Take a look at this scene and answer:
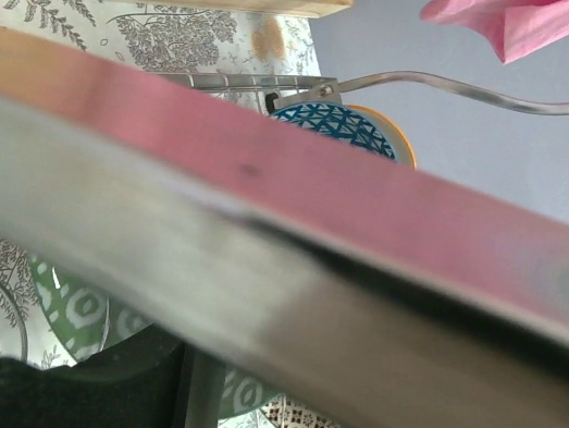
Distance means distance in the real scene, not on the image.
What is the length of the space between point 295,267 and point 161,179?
0.092ft

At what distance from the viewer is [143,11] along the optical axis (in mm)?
287

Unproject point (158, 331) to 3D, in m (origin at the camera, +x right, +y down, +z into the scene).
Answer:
(-0.026, 0.024, 0.087)

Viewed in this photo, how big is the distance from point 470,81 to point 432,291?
1.971 feet

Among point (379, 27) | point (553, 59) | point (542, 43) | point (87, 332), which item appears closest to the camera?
point (87, 332)

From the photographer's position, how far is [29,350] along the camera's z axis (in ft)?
0.642

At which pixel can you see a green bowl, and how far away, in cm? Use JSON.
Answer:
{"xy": [81, 306], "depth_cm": 17.2}

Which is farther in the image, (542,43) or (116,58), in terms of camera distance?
(542,43)

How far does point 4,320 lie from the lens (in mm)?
188

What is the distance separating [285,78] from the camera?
0.442 metres

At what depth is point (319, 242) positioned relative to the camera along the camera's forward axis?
0.216 ft

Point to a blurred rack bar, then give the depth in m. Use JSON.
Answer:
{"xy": [266, 269], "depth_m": 0.069}

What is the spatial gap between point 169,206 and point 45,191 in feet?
0.104

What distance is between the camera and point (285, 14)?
48.3 centimetres

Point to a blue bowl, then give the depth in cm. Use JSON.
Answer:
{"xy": [341, 129], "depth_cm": 27.3}

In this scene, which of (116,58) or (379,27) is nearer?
(116,58)

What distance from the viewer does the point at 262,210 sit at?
0.227ft

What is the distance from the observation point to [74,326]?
0.564 feet

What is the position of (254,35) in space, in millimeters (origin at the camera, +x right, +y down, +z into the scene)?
(-30, -178, 424)

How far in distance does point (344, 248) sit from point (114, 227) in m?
0.045
